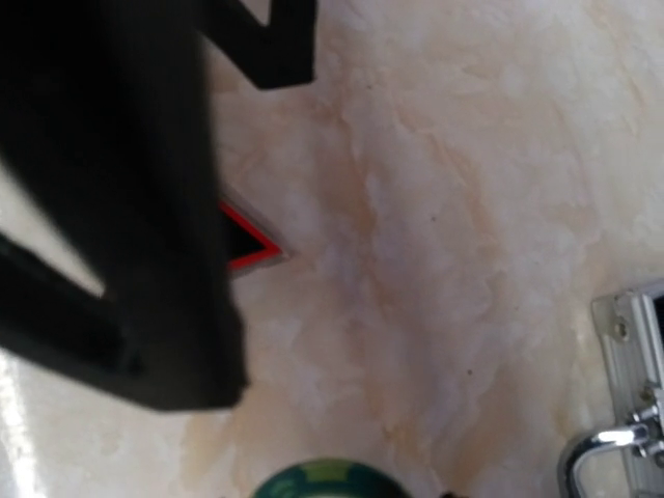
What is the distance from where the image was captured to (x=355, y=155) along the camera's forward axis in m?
0.204

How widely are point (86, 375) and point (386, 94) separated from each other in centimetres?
17.9

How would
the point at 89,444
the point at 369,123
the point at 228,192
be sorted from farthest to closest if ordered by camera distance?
1. the point at 369,123
2. the point at 228,192
3. the point at 89,444

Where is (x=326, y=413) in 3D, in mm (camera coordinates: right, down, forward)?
(0, 58, 181)

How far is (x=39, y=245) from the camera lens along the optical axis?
166mm

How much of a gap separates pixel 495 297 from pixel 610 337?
0.187 feet

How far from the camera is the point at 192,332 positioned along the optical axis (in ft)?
0.170

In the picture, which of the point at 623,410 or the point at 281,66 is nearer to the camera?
the point at 281,66

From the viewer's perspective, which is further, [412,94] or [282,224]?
[412,94]

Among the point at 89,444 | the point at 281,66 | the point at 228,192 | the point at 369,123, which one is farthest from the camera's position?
the point at 369,123

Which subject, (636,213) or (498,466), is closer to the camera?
(498,466)

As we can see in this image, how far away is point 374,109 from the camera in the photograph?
21.0 centimetres

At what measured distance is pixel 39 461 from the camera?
15.3 cm

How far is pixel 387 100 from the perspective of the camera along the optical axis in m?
0.212

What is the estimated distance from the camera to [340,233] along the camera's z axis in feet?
0.642

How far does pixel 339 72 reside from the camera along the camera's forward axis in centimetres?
20.9

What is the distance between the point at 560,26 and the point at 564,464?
0.694 feet

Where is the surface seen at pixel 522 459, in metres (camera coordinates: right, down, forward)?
(0.079, 0.084, 0.197)

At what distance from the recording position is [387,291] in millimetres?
196

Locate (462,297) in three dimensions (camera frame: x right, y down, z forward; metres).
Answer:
(0.053, 0.019, 0.204)

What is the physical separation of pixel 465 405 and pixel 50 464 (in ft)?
0.491

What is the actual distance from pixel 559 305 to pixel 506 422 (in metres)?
0.056

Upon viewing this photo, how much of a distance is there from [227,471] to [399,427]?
0.208 feet
